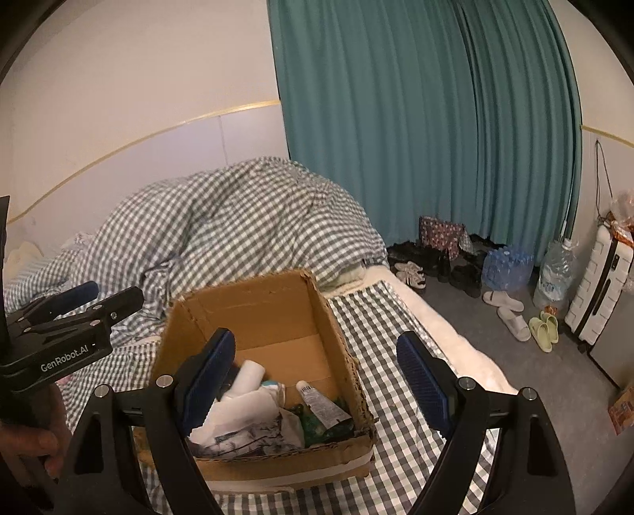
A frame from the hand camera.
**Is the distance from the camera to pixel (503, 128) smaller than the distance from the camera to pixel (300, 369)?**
no

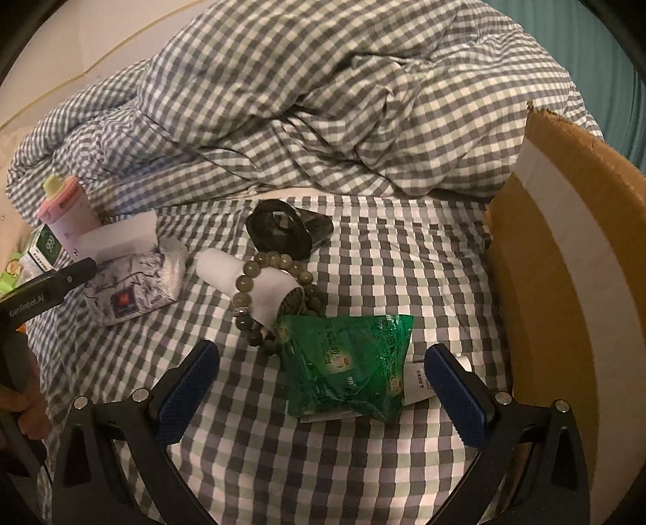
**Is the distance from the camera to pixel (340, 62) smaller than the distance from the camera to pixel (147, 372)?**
no

